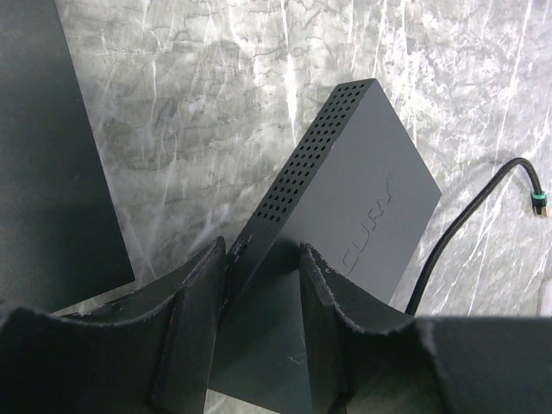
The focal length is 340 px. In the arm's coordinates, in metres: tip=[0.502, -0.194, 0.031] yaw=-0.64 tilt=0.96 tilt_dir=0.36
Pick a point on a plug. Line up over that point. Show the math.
Plug: pixel (537, 198)
Where the gripper would land: (261, 249)
Error right in the picture ≈ 0.406 m
Error up in the picture ≈ 0.002 m
Picture right, in the arm's axes = (cos(yaw), sin(yaw)) = (cos(-0.64), sin(-0.64)) = (0.802, -0.597)
Picture up, in the arm's axes = (-sin(yaw), cos(yaw)) = (0.597, 0.802)
Move = error right * picture right + error up * picture up = 0.406 * (0.802, -0.597) + 0.002 * (0.597, 0.802) = (0.327, -0.241) m
Goal = tip + move = (0.502, -0.194) + (0.327, -0.241) = (0.829, -0.435) m
Distance to move = sqrt(0.327^2 + (-0.241)^2) = 0.406 m
Lined up to begin with (within 0.02 m)? 0.406 >= 0.02, so no
